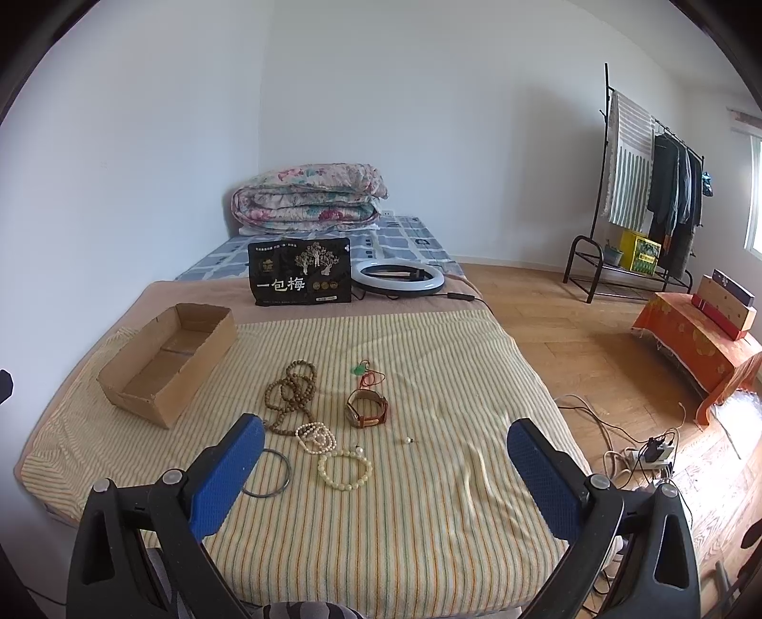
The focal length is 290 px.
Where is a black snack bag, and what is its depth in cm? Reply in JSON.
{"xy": [300, 272], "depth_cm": 63.0}
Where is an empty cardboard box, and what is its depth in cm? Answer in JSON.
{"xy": [167, 362], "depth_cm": 43.9}
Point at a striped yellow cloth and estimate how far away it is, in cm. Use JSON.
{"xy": [405, 500], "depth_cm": 28.3}
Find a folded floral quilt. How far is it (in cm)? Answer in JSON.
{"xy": [310, 198], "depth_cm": 124.1}
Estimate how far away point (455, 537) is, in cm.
24.4
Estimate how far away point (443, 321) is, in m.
0.608
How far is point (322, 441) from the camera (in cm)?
34.7
